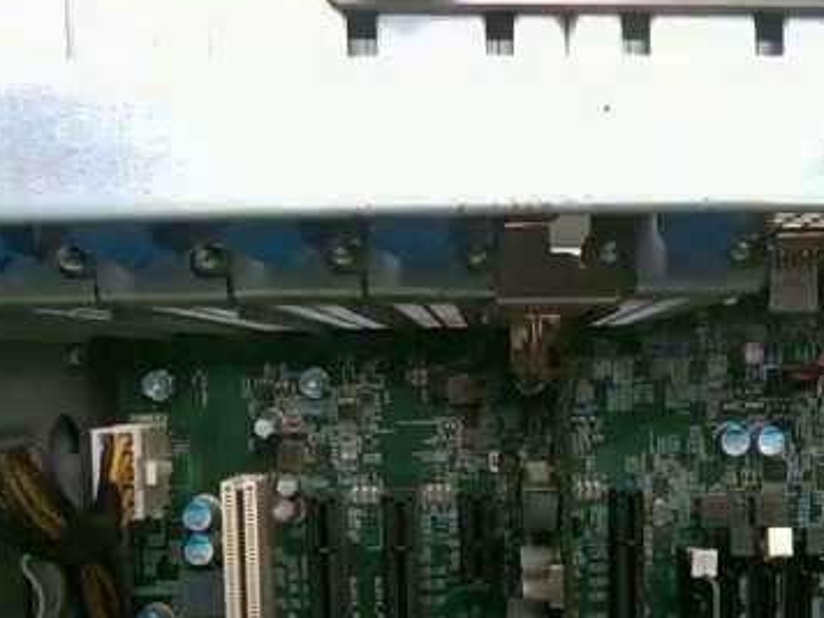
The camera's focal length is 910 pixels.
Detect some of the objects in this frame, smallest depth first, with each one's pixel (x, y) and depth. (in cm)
- gray metal bracket: [200, 276]; 13.7 cm
- gray metal bracket: [334, 267]; 13.7 cm
- gray metal bracket: [466, 274]; 13.9 cm
- gray metal bracket: [565, 265]; 14.1 cm
- gray metal bracket: [737, 269]; 14.1 cm

